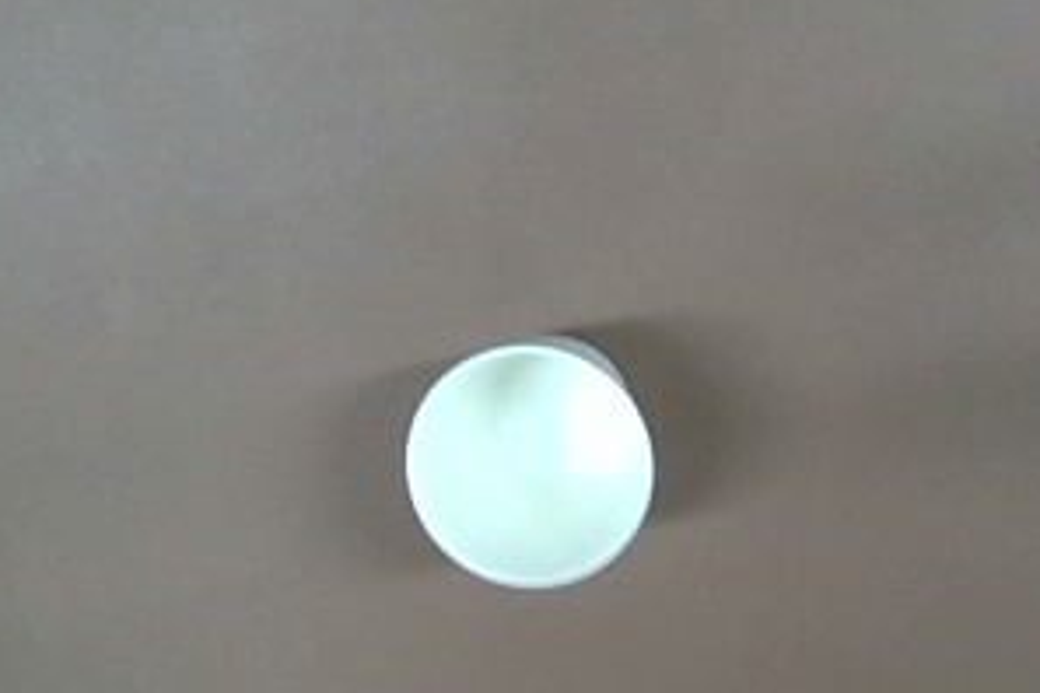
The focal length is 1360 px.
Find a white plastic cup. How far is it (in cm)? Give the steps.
Location: (505, 463)
Endpoints: (500, 346), (561, 587)
Apparent size = sqrt((561 - 500)**2 + (587 - 346)**2) = 249 px
Actual size ~ 8.3 cm
Distance from the camera = focal length * actual size / apparent size = 1360 * 8.3 / 249 = 45.3 cm
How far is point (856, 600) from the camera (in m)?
0.51
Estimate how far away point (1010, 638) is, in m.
0.52
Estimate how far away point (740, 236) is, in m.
0.49
